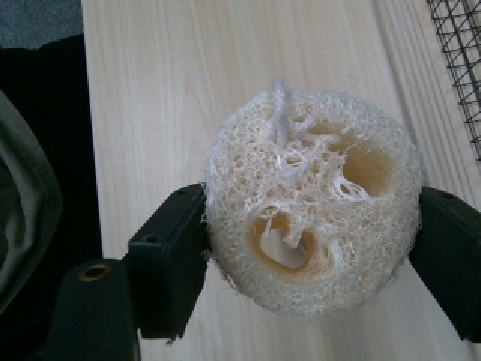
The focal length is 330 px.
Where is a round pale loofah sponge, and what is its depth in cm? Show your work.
Pixel: (314, 172)
Edge pixels: (305, 313), (320, 93)
Apparent size = √((320 - 305)² + (313 - 93)²) = 221 px
Physical size ≈ 4.8 cm
Distance = focal length × physical size / apparent size = 330 × 4.8 / 221 = 7.2 cm
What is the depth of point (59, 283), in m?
0.298
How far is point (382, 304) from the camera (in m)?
0.193
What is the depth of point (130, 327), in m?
0.051
